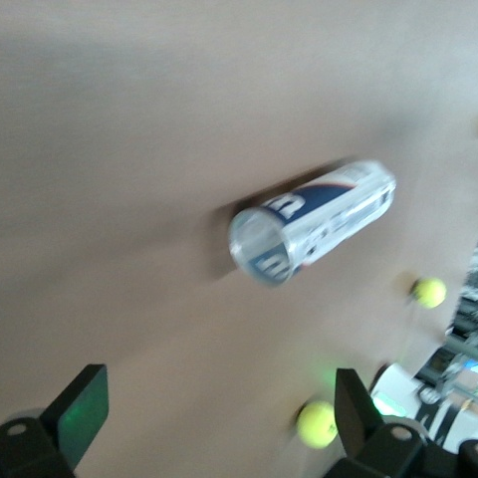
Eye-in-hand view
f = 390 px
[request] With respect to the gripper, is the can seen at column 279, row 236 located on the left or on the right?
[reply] right
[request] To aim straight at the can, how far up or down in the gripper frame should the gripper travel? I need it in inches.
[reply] 2.1 inches up
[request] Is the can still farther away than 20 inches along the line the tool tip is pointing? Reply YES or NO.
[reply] NO
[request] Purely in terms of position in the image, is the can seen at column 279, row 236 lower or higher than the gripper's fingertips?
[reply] higher
